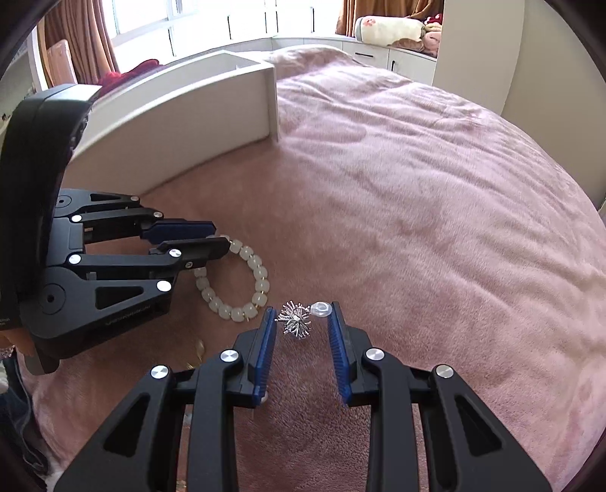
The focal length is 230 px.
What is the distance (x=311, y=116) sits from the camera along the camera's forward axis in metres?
0.304

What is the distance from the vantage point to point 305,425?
0.115 m

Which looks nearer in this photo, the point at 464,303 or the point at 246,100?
the point at 464,303

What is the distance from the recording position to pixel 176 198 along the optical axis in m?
0.215

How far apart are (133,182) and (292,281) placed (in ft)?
0.680

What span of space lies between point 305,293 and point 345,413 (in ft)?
0.285

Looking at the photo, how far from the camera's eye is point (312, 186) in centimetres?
21.6

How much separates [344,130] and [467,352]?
28.8 cm

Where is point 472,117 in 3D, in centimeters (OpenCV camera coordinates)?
(37.2, -29.3, 34.3)

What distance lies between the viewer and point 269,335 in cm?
9.6

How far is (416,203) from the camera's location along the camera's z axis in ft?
0.667

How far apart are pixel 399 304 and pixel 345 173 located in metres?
0.141

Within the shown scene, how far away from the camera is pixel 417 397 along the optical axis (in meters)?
0.061

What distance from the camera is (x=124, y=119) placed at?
137 millimetres

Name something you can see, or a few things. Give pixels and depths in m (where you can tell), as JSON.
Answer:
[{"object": "earring", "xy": [295, 321], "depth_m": 0.117}, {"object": "bracelet", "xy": [249, 288]}, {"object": "box", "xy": [189, 114], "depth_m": 0.180}]

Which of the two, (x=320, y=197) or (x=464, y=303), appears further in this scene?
(x=320, y=197)

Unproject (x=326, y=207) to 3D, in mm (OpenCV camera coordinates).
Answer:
(21, -39, 201)
